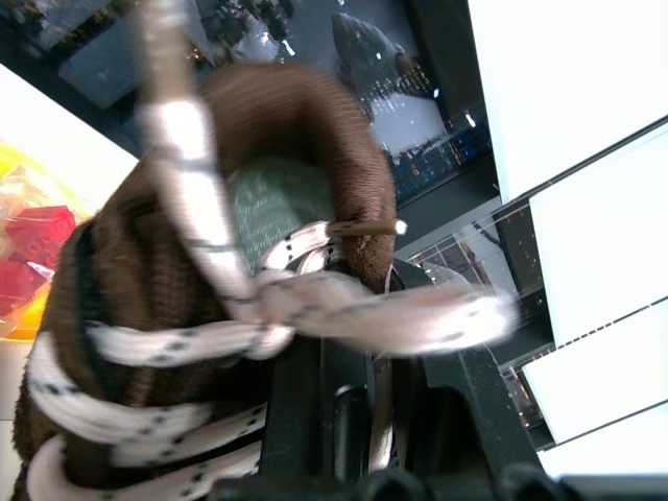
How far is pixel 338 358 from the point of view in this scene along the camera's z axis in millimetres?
67

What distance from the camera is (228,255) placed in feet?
0.218

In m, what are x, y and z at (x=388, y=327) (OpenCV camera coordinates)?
(0.009, 0.012, 0.064)

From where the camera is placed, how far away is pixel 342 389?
6.4cm

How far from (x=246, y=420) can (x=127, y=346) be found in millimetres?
24

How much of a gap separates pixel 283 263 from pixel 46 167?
1.363ft

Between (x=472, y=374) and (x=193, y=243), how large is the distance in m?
0.048

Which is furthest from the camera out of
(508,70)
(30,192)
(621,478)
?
(508,70)

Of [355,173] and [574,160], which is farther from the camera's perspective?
[574,160]

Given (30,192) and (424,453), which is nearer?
(424,453)

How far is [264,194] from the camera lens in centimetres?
9.0

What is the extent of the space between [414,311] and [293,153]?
0.042 metres

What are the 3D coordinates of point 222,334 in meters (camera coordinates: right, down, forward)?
(-0.017, 0.013, 0.065)

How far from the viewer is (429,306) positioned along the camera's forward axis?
0.213 feet

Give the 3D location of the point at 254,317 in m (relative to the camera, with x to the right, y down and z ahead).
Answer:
(-0.013, 0.011, 0.067)

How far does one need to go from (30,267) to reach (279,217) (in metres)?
0.267

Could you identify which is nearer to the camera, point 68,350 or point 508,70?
point 68,350

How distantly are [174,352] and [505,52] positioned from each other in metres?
0.971

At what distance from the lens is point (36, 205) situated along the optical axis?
31.0 cm

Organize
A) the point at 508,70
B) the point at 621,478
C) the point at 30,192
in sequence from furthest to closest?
the point at 508,70
the point at 30,192
the point at 621,478

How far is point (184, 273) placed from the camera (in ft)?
0.214

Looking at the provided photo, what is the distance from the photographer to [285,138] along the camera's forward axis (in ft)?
0.272

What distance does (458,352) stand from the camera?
0.067m
